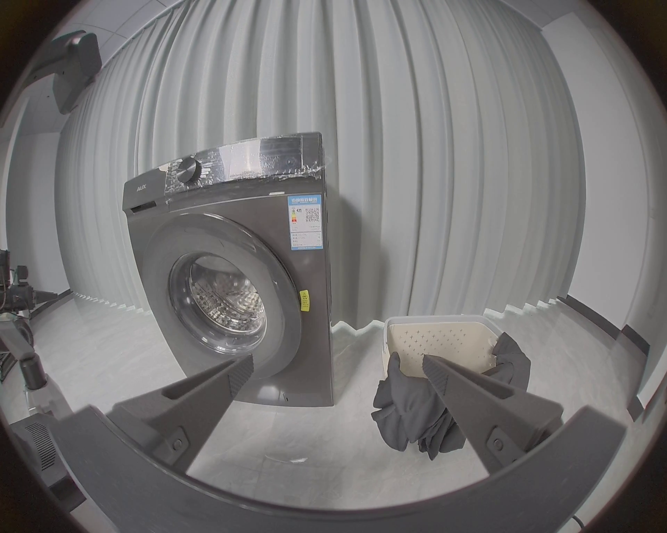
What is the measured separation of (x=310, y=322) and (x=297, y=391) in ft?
1.00

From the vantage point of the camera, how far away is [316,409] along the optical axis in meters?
0.57

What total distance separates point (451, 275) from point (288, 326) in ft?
3.15

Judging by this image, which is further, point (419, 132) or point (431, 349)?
point (419, 132)

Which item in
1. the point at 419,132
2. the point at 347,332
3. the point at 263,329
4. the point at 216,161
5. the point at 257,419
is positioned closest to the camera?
the point at 216,161

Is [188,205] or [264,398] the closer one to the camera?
[188,205]

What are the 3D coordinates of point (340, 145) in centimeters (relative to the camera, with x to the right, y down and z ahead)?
(3.4, -58.2, 77.1)

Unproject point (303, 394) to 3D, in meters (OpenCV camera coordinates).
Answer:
(-0.104, 0.437, 0.535)

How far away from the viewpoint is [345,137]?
0.74 metres

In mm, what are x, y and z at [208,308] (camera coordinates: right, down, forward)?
(-411, 139, 511)

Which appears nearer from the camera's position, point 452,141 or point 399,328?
point 399,328

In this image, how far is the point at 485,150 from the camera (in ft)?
2.35

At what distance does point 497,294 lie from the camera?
974 mm

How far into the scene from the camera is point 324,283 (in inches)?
15.91

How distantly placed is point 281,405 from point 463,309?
118.2cm

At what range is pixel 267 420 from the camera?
51.3cm

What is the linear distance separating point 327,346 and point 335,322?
0.56 meters

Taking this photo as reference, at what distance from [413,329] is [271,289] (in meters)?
0.47

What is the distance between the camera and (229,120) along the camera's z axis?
2.244 feet

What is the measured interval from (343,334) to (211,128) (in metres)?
1.36

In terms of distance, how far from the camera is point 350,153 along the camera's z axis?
0.76 m

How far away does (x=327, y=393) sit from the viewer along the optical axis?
537mm

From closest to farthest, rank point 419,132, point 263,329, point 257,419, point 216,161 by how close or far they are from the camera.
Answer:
point 216,161 → point 263,329 → point 257,419 → point 419,132
